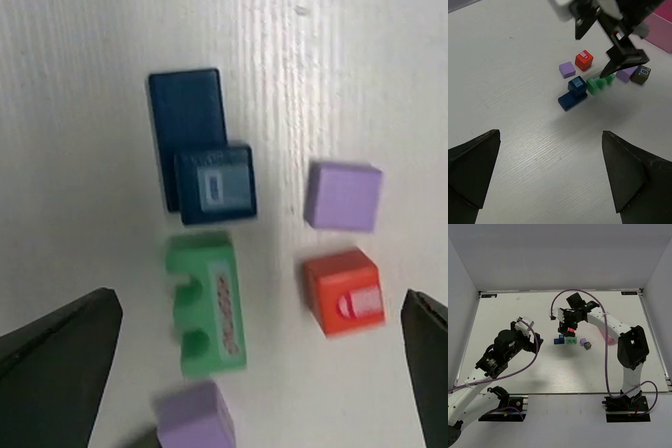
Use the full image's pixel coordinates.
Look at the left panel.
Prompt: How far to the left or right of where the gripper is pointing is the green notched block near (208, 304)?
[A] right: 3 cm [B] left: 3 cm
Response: [B]

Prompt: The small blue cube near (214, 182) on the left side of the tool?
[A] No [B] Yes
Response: [B]

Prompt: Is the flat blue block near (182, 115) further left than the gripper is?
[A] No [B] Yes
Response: [B]

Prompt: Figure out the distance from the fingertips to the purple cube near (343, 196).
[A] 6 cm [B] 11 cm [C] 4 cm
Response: [B]

